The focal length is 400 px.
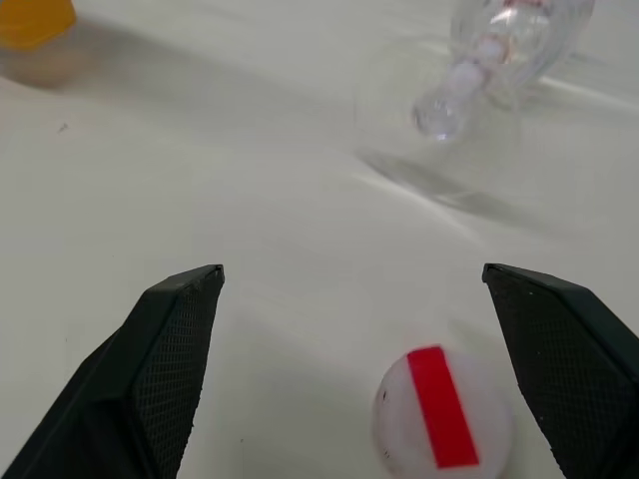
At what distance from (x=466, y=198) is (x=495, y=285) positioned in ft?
0.329

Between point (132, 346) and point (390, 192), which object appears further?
point (390, 192)

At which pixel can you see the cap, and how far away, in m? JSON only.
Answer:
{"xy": [444, 413], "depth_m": 0.109}

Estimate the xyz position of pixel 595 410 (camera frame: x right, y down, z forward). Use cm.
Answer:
(4.6, 2.8, 6.4)

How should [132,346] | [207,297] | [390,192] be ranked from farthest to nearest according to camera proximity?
1. [390,192]
2. [207,297]
3. [132,346]

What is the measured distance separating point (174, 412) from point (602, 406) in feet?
0.237

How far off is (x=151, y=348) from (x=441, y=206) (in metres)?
0.153

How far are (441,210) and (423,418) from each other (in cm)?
10.3

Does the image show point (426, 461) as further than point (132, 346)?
Yes

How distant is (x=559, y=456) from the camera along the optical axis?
7.2 centimetres

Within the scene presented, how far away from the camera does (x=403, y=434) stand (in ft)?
0.357

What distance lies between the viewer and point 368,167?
0.644 feet

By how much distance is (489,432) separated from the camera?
107 mm

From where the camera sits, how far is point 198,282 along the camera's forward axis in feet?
0.281

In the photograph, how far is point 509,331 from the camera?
0.300ft

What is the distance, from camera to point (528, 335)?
8.4 cm

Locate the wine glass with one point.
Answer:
[469, 75]

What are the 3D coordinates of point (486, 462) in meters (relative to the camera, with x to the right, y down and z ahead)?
(0.046, 0.060, 0.104)

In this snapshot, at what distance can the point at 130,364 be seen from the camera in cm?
6.1
